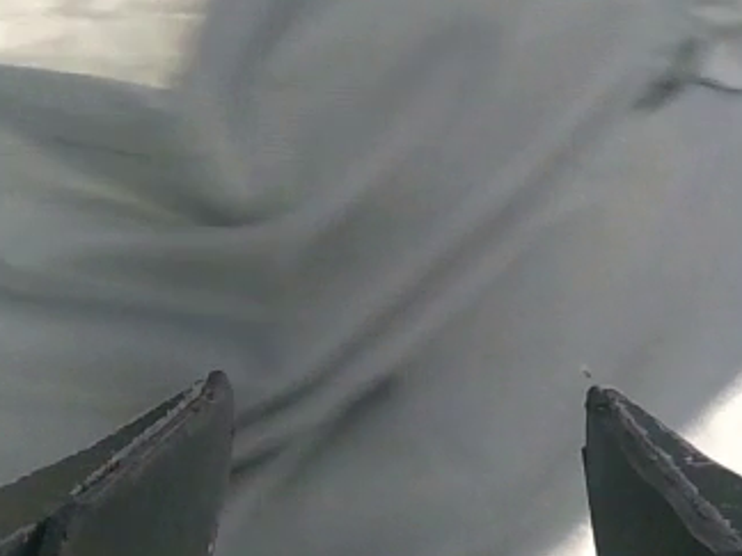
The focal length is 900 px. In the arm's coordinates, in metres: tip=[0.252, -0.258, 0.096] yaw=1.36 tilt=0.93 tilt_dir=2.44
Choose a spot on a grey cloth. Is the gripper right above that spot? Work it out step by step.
Grey cloth: pixel (589, 49)
Going straight down, the gripper lands at: (238, 341)
Offset right in the image ≈ 0.104 m
Offset up in the image ≈ 0.081 m
Image right, in the arm's axes = (cos(yaw), sin(yaw)) = (cos(1.36), sin(1.36)) = (0.209, 0.978)
Image up, in the arm's axes = (-sin(yaw), cos(yaw)) = (-0.978, 0.209)
Move = offset right × image right + offset up × image up = 0.104 × (0.209, 0.978) + 0.081 × (-0.978, 0.209) = (-0.057, 0.119) m
Target = tip + move = (0.252, -0.258) + (-0.057, 0.119) = (0.195, -0.139) m
Distance to move = √((-0.057)² + 0.119²) = 0.132 m
Lined up (within 0.02 m)? 0.132 ≥ 0.02, so no
